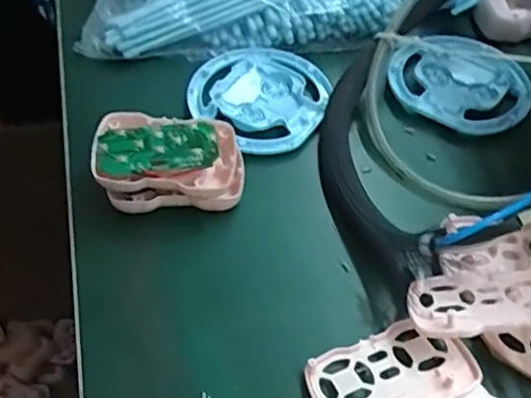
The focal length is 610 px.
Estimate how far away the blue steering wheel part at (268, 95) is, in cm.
45.2
